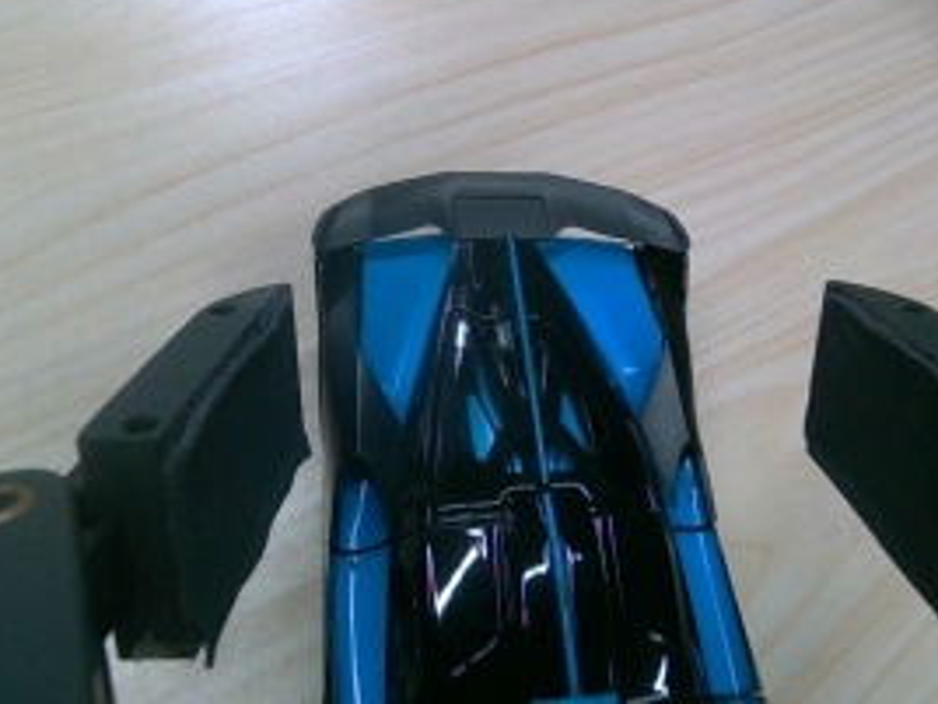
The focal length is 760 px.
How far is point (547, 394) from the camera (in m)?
0.12
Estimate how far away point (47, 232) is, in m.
0.16
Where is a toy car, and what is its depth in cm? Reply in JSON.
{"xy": [526, 586], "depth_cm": 10.8}
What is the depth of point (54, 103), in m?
0.18
